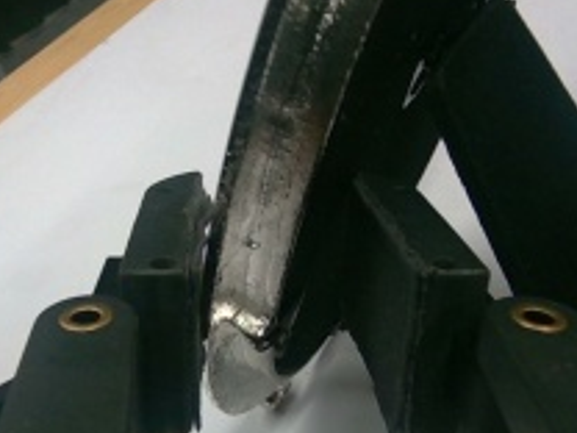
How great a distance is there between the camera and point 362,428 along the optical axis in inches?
7.08

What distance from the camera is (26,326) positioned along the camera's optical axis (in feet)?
0.785

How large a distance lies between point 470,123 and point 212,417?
132mm

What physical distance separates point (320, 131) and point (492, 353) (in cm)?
3.9

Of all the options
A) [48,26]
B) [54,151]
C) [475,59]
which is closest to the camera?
[475,59]

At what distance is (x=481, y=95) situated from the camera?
105mm

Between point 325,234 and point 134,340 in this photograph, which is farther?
point 325,234

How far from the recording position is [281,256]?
0.095m

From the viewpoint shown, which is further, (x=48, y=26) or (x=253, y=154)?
(x=48, y=26)

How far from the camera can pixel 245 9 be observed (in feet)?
1.407

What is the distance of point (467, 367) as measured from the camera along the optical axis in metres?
0.085

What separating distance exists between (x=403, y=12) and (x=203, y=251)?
1.84 inches

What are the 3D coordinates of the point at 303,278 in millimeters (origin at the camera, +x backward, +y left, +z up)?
(-101, -2, -10)

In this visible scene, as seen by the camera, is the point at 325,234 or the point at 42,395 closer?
the point at 42,395

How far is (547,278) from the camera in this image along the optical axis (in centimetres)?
10.7

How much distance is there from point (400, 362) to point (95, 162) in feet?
0.880

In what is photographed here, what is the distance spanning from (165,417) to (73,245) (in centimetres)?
20.4

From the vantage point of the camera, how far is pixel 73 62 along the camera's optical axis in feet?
1.532

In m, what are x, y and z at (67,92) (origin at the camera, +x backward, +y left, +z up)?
(-0.391, 0.146, 0.081)

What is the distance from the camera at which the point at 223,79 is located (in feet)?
1.180

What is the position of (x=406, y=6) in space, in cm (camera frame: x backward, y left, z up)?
(-9.0, -1.7, 3.0)

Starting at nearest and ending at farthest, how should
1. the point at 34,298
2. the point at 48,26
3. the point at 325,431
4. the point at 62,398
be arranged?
the point at 62,398, the point at 325,431, the point at 34,298, the point at 48,26
